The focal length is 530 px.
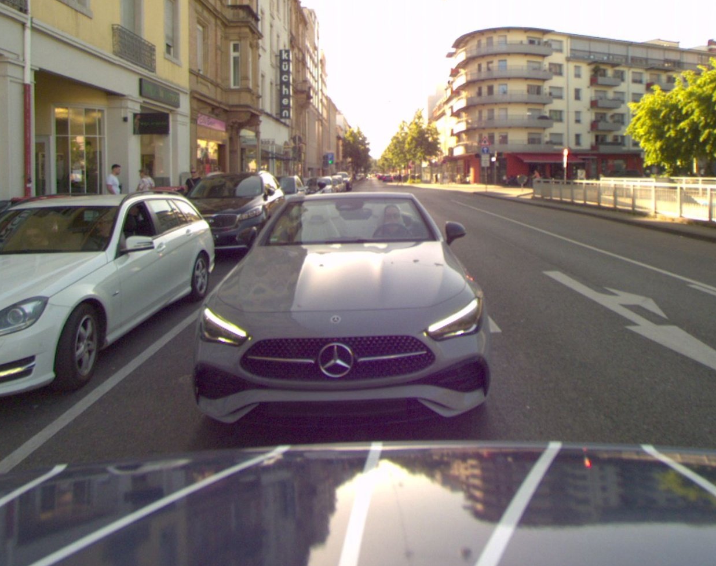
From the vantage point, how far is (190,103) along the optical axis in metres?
18.4

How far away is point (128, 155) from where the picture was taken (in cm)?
1424

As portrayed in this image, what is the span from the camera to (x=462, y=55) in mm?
59296

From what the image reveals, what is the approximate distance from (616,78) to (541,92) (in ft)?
35.9

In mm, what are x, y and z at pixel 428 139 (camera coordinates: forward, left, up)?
(76876, -10710, 21631)

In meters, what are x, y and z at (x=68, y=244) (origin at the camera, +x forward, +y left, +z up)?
(6.50, 3.46, 0.49)

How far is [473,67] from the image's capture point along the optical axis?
2347 inches

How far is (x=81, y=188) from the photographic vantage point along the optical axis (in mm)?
15461

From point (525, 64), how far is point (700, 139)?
3323 centimetres

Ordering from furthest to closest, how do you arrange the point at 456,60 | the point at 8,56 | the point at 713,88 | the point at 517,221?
the point at 456,60 → the point at 713,88 → the point at 517,221 → the point at 8,56

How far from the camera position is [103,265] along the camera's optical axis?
478cm

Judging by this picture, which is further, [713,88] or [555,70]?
[555,70]

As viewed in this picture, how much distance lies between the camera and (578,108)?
6088 cm

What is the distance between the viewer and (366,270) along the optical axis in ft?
13.0

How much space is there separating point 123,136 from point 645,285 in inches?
510

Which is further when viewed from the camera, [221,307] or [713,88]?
[713,88]

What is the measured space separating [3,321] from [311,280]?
209 cm

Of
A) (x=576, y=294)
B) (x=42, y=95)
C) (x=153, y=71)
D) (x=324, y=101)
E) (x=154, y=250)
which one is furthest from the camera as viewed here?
(x=324, y=101)

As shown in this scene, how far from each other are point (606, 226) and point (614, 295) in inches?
394

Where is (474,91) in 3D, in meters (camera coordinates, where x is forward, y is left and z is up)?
(60.00, -14.12, 23.01)

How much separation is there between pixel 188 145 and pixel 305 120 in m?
33.3

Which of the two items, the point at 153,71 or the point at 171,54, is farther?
the point at 171,54

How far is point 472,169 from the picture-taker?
63.3 metres
